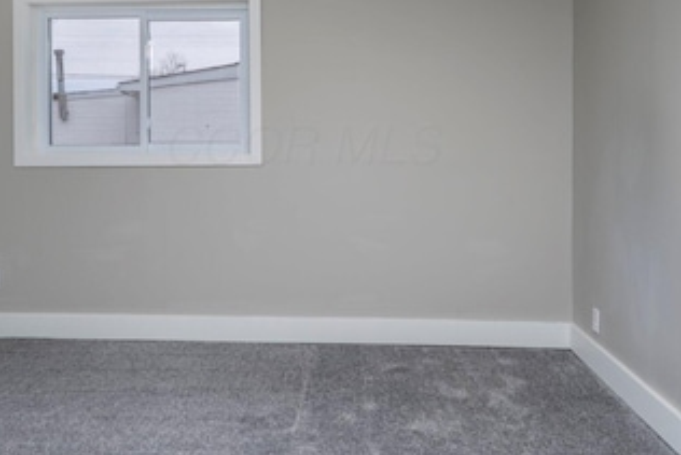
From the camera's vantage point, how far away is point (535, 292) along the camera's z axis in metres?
3.51

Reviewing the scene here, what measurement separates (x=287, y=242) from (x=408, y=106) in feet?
3.58

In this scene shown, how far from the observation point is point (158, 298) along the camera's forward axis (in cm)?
351

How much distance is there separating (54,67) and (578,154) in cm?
323

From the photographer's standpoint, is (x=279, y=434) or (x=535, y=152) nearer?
(x=279, y=434)

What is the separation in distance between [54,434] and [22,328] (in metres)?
1.30

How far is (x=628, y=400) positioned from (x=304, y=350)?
1.63m

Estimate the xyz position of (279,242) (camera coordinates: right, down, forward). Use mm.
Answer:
(-382, 73, 3469)

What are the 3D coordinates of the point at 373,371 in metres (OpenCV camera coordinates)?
(0.16, 0.73, 3.15)

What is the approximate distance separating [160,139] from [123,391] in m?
1.48

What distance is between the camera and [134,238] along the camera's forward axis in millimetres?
3459

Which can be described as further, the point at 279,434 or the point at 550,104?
the point at 550,104

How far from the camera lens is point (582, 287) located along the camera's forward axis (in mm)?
3342

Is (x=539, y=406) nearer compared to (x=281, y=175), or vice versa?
(x=539, y=406)

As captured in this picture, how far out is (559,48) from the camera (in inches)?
129

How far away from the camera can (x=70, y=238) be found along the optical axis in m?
3.45

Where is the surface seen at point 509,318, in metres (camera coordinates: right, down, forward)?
(0.98, 0.50, 3.53)

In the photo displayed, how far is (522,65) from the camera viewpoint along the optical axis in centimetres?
331

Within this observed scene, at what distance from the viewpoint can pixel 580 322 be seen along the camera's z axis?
134 inches

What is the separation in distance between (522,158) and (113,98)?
2.56 metres

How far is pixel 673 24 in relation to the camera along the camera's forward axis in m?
2.27
